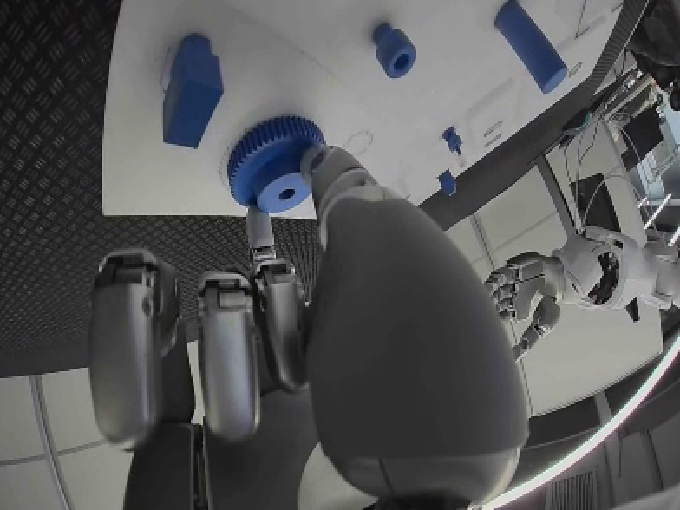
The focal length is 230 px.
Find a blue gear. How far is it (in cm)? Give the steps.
Pixel: (264, 170)
Edges: (233, 150), (298, 169)
Size in the image = sqrt((298 - 233)^2 + (169 - 150)^2) = 68 px
Physical size: about 3.4 cm
Depth = focal length * physical size / size in the image = 230 * 3.4 / 68 = 11.5 cm
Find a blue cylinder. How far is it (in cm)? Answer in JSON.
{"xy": [394, 51], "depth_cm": 7.0}
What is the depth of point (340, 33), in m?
0.083
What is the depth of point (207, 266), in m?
0.230
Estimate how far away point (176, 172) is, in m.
0.109
